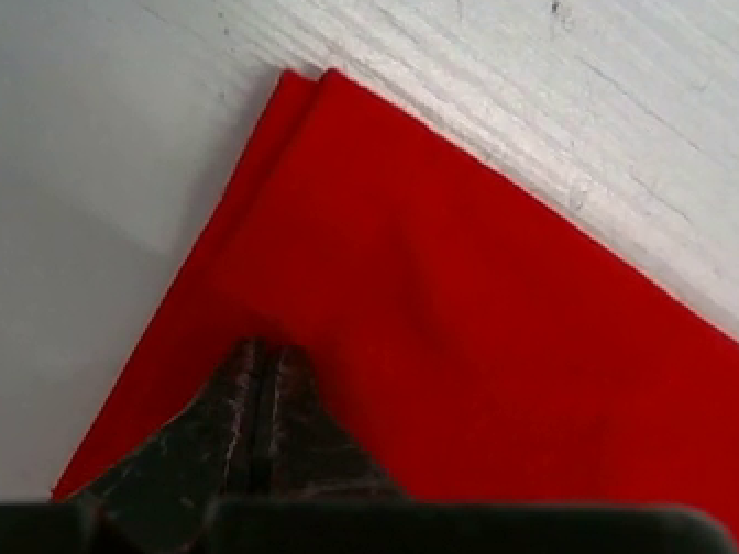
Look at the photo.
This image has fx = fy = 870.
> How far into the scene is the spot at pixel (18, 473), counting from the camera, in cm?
15.5 cm
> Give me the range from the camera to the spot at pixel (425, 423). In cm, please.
16.5 cm
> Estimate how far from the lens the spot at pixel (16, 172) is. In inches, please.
5.6 in
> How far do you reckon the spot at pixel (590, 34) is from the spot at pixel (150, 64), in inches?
3.1 in
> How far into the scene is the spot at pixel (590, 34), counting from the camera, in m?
0.157 m
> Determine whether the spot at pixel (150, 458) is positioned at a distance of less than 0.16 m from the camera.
yes
